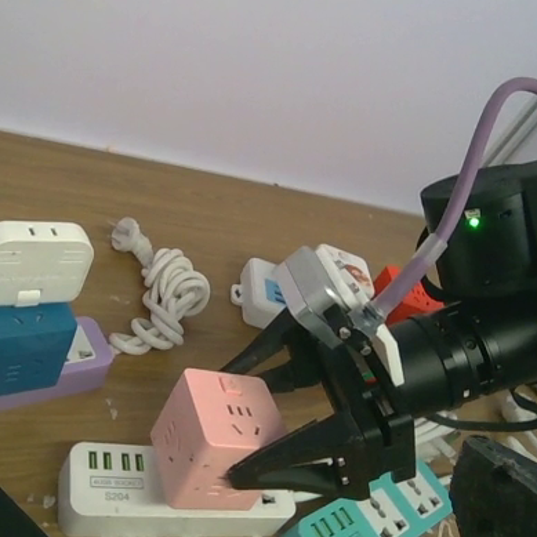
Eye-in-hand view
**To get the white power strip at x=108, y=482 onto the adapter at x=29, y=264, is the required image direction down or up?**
up

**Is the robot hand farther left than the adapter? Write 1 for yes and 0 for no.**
0

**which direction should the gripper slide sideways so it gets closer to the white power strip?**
left

